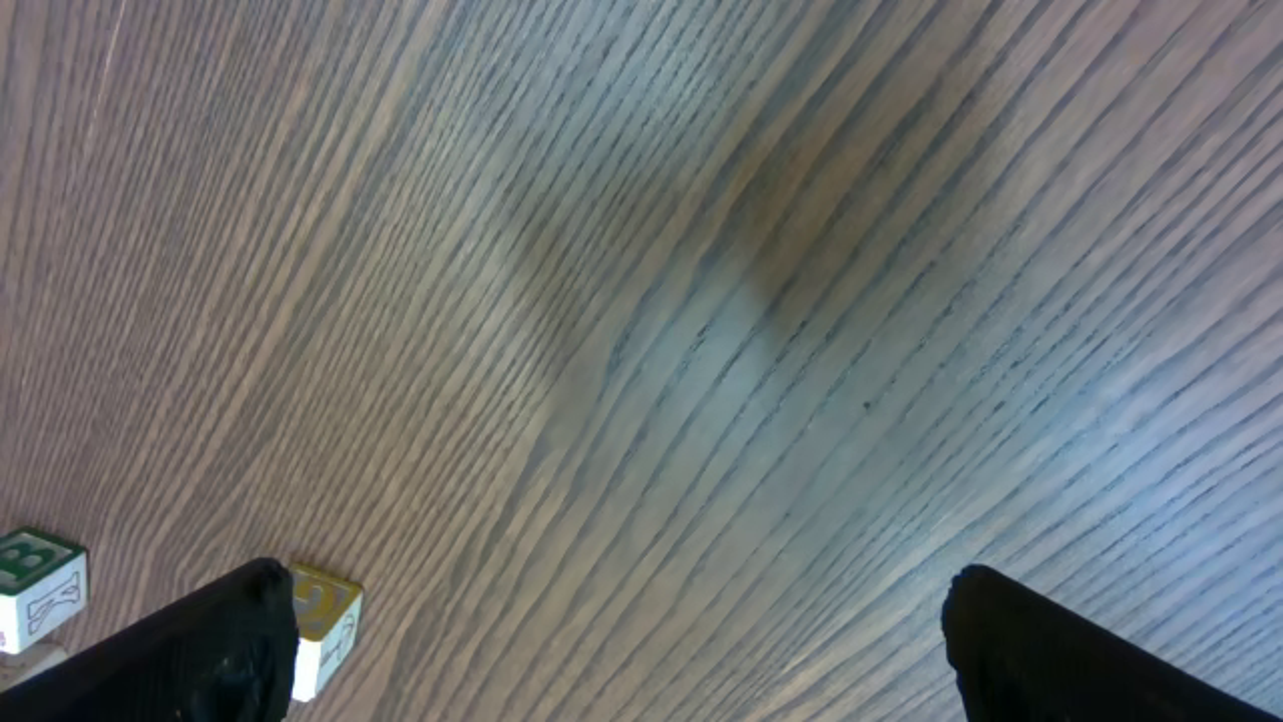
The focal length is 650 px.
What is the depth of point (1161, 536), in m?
0.193
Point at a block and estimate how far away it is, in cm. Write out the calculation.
Position in the image: (43, 560)
Opposite edges: (44, 534), (44, 634)
Apparent span = 634 - 534 = 100 px
Real span ≈ 3.9 cm
Depth = focal length · real span / apparent span = 650 · 3.9 / 100 = 25.4 cm
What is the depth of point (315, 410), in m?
0.225
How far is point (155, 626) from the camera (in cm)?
6.8
